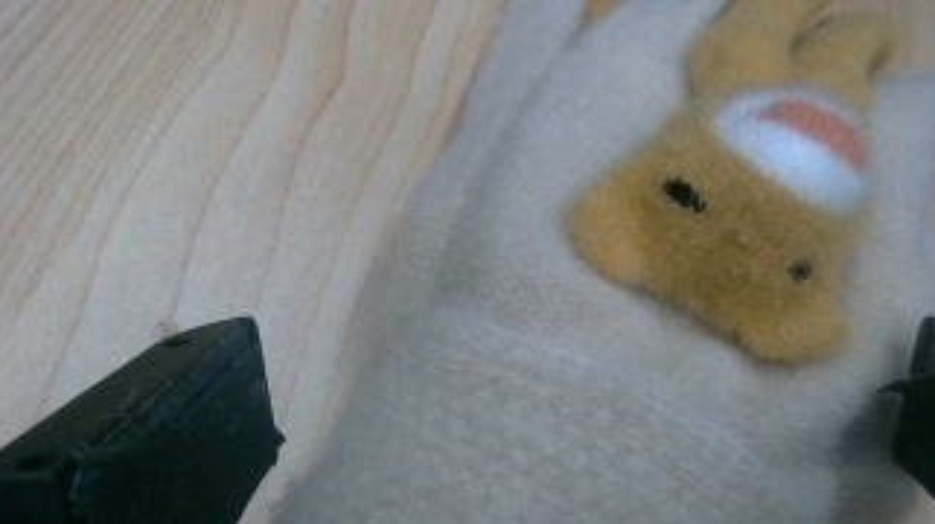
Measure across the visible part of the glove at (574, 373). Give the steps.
Real size ≈ 9.5 cm
Edges: (376, 305), (902, 486)
Size in pixels = sqrt((902 - 376)^2 + (486 - 305)^2) = 556 px
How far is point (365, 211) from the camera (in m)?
0.134
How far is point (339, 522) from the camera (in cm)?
7.3
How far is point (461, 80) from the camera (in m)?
0.154
